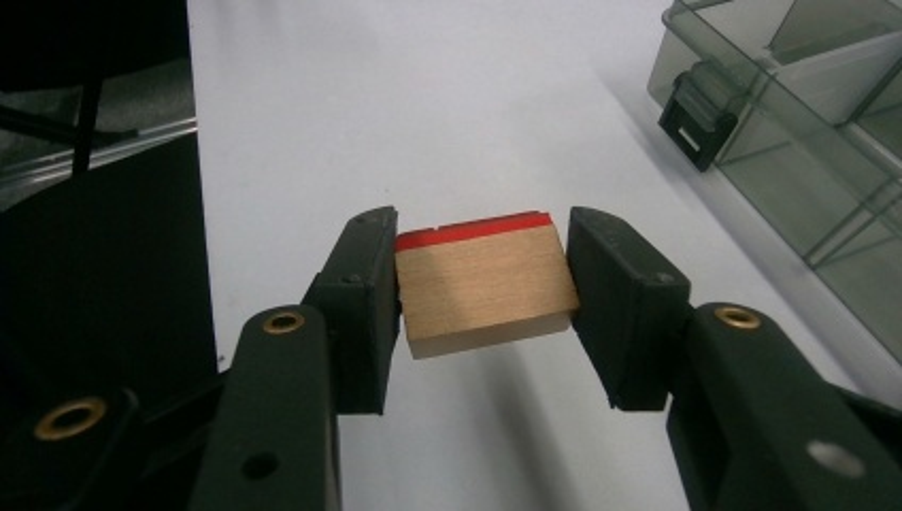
i wonder if the wooden block at (483, 271) is wider than 5 cm
no

